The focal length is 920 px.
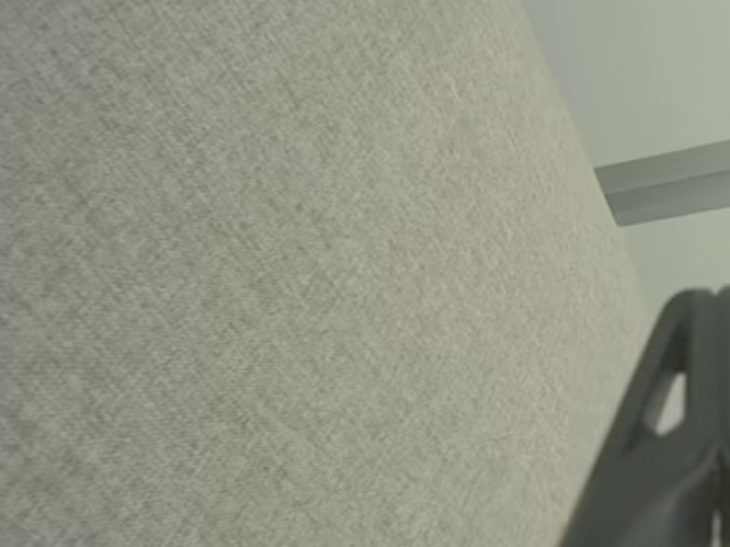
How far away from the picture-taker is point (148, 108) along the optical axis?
0.690 ft

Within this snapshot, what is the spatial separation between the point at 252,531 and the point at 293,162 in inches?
3.46

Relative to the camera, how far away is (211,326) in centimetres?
21.4

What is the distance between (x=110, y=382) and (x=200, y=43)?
7.9 centimetres

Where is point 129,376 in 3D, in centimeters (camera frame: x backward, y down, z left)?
(-19.7, 2.0, 4.2)

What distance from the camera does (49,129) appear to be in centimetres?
19.2

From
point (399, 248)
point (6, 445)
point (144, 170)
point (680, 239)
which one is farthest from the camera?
point (680, 239)

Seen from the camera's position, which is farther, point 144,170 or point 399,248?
point 399,248

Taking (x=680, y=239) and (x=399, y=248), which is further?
(x=680, y=239)

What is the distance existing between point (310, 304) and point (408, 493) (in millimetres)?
60

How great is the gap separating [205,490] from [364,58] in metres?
0.13

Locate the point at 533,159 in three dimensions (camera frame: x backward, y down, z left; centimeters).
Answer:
(-36.6, -4.7, -6.5)

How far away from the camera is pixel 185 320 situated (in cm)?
20.9

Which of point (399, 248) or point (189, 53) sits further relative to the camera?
point (399, 248)

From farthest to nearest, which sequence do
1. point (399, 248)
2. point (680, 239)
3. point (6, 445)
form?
point (680, 239)
point (399, 248)
point (6, 445)

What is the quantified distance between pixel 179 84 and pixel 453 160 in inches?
4.36

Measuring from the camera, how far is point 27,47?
0.19m

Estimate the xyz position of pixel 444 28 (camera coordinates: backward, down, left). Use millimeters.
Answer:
(-321, -85, -27)

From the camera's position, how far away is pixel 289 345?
0.23 meters

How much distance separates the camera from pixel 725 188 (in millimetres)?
744

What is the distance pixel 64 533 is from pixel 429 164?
6.06 inches

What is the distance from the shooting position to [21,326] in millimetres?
182

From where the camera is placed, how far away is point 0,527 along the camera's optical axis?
0.572ft
